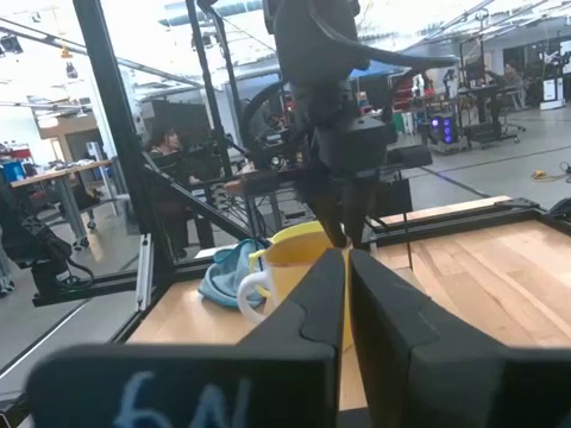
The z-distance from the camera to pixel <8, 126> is 3912 mm.
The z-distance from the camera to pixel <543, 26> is 4399 mm.
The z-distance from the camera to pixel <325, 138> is 335 mm.
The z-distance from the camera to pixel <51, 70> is 4028 mm.
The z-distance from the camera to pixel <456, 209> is 819 mm.
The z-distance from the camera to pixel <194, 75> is 4314 mm.
